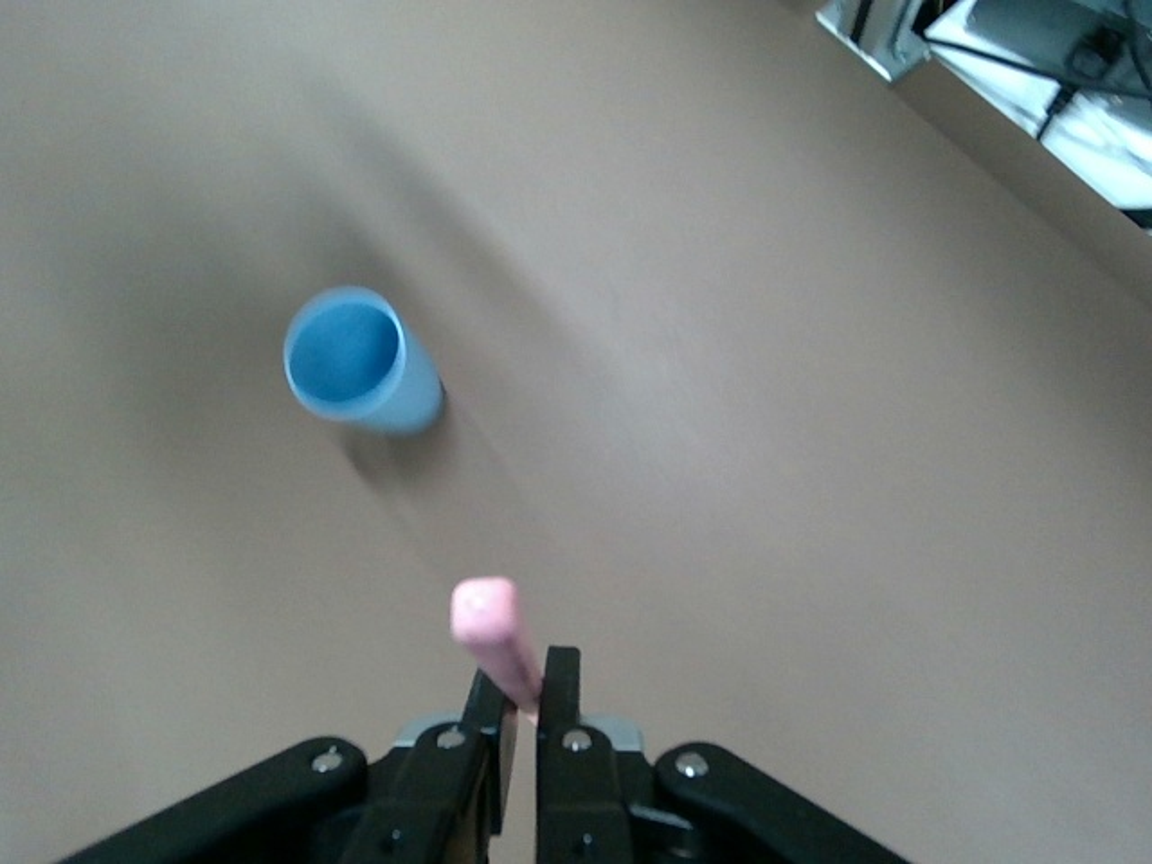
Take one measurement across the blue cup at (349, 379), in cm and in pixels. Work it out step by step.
Real size ~ 7.7 cm
Endpoints: (310, 411), (409, 331)
Size in the image = sqrt((409 - 310)**2 + (411 - 331)**2) = 127 px
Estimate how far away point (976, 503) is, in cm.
44.7
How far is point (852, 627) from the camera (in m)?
0.444
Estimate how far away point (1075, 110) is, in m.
0.486
